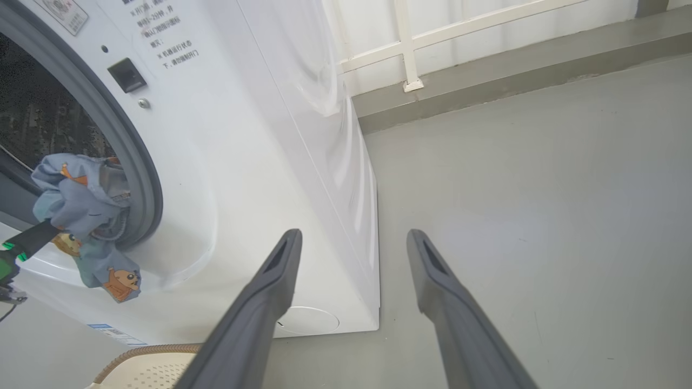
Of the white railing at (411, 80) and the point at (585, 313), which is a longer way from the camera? the white railing at (411, 80)
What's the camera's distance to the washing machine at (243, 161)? 23.1 centimetres
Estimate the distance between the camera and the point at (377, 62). 98.3 centimetres
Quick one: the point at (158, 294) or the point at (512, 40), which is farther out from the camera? the point at (512, 40)
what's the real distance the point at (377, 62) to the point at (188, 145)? 90.2 centimetres
